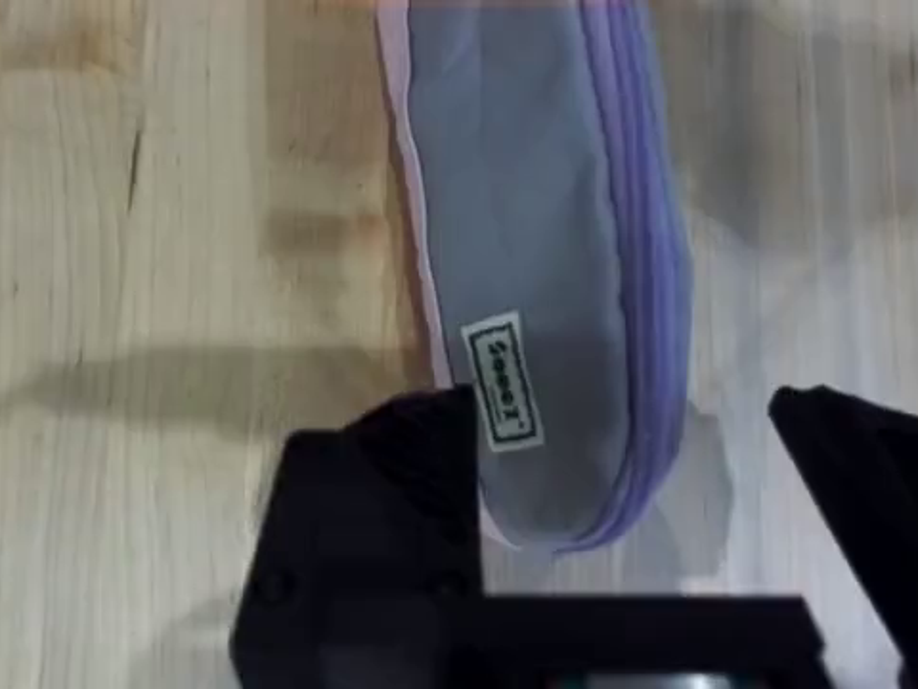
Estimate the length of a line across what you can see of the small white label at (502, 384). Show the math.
True size ≈ 4.0 cm
Endpoints: (489, 317), (515, 449)
Size in the image = sqrt((515 - 489)^2 + (449 - 317)^2) = 135 px
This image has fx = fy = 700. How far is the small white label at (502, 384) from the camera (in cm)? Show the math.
Distance = focal length * true size / size in the image = 700 * 4.0 / 135 = 20.7 cm
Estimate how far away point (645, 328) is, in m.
0.181
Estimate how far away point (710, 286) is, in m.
0.291
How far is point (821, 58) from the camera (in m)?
0.318
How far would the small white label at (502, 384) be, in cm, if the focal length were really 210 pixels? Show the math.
Distance = focal length * true size / size in the image = 210 * 4.0 / 135 = 6.2 cm
